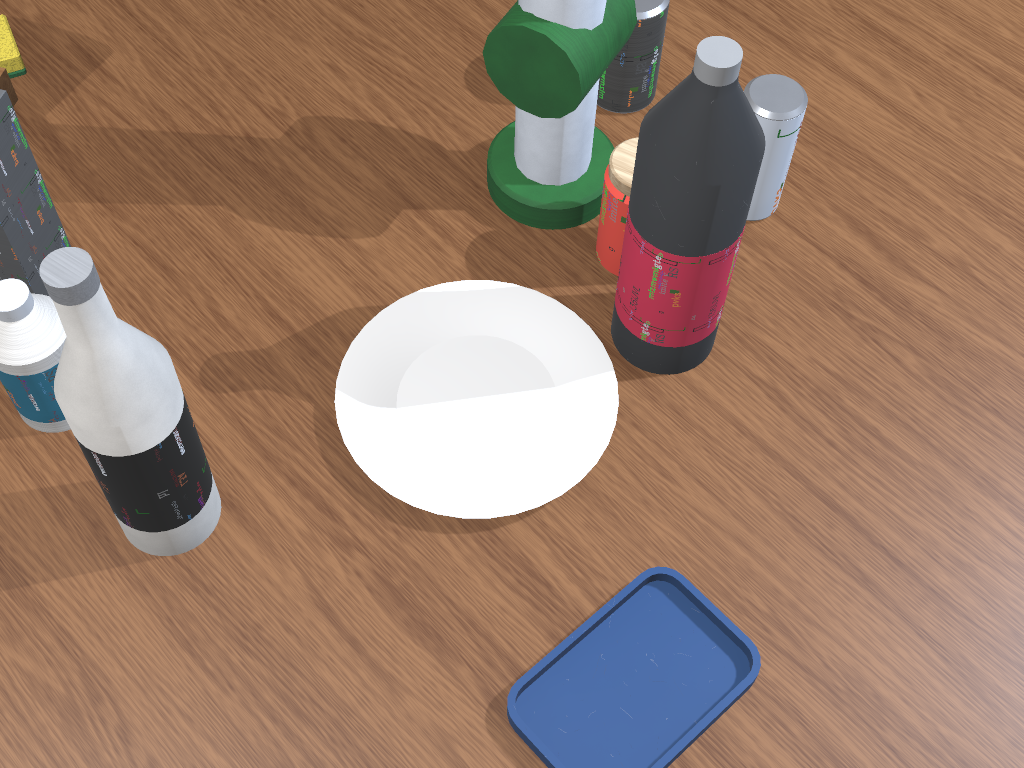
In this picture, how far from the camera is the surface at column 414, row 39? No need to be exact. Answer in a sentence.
Seen from the camera, the surface at column 414, row 39 lies at a depth of 1283mm.
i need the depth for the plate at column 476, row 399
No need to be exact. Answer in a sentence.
The camera depth at the plate at column 476, row 399 is 1048mm.
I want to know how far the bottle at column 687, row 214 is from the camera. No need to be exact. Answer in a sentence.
The bottle at column 687, row 214 is at a depth of 902mm.
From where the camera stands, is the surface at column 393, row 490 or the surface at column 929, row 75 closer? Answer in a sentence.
The surface at column 393, row 490 and the surface at column 929, row 75 differ in depth, and the closer of them is the surface at column 393, row 490.
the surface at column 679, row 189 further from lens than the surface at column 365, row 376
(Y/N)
N
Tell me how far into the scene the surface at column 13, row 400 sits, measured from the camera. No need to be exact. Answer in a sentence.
The estimated depth of the surface at column 13, row 400 from the camera is 1001mm.
